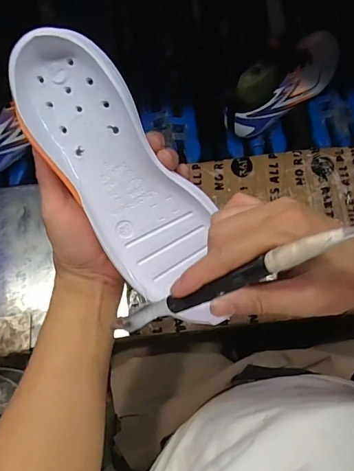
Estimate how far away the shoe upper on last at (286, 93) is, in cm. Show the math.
Opposite edges: (336, 39), (238, 137)
Real span ≈ 21.6 cm
Apparent span = √((336 − 238)² + (137 − 39)²) = 139 px
Focal length ≈ 390 px
Depth = focal length × real span ÷ apparent span = 390 × 21.6 ÷ 139 = 60.6 cm
